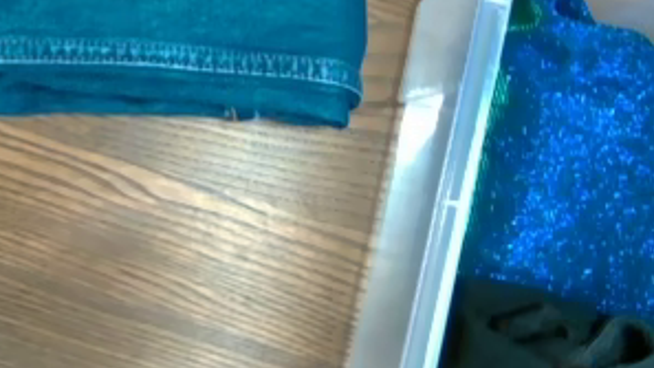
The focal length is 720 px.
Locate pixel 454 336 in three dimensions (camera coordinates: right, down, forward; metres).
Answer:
(0.058, 0.071, 0.359)

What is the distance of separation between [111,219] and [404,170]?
164mm

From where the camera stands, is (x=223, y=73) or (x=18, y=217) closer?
(x=223, y=73)

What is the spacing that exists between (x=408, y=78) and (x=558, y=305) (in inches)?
5.56

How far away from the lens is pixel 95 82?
1.096 ft

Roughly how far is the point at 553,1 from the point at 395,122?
0.10m

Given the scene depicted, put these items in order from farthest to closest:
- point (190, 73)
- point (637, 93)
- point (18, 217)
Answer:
point (637, 93), point (18, 217), point (190, 73)

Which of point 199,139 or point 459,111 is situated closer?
point 459,111

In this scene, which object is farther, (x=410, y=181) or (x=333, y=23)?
(x=410, y=181)

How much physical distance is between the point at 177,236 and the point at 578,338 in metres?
0.20

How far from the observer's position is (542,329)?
36.4 cm

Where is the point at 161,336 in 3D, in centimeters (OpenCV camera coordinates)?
(-8.9, 8.1, 38.0)

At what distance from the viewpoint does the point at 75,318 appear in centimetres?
36.8

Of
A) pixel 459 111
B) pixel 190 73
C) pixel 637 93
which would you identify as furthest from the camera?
pixel 637 93

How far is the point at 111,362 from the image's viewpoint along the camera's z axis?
0.37m

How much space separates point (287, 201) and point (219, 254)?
48 millimetres

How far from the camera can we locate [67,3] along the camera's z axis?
0.31 meters

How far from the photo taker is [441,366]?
1.192 feet

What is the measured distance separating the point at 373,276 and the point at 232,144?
10.6 centimetres

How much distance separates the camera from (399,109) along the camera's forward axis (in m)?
0.42

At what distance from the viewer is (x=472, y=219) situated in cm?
37.5

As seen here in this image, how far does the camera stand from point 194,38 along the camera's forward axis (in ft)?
1.08

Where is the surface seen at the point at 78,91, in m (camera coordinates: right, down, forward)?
(-0.128, -0.048, 0.352)
